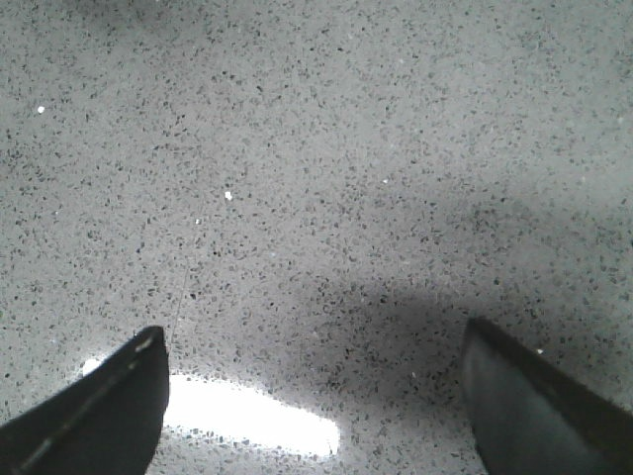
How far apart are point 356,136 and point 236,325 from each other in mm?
117

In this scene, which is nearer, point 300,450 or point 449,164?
point 300,450

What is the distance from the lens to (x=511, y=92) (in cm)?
25.8

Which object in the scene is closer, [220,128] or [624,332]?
[624,332]

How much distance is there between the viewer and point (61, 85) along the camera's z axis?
0.282m

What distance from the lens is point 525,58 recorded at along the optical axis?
0.261 meters

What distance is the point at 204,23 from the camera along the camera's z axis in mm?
282

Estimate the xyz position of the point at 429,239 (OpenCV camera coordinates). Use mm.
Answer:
(59, 7, 246)

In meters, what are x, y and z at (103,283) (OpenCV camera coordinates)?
(-0.110, 0.030, 0.256)

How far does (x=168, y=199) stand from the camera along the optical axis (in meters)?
0.262

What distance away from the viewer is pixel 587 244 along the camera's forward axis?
239 mm

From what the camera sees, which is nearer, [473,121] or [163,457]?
[163,457]

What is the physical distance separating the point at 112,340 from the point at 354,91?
18.2 cm

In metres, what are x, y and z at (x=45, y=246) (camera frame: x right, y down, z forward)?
(-0.143, 0.011, 0.263)

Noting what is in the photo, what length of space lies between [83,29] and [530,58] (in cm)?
25.3

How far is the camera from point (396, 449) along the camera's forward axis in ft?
0.748

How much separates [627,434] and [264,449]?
193 millimetres

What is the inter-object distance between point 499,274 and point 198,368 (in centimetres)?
15.6

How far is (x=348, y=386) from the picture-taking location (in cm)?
23.5

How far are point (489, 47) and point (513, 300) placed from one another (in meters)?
0.135

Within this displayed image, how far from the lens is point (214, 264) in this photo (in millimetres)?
253
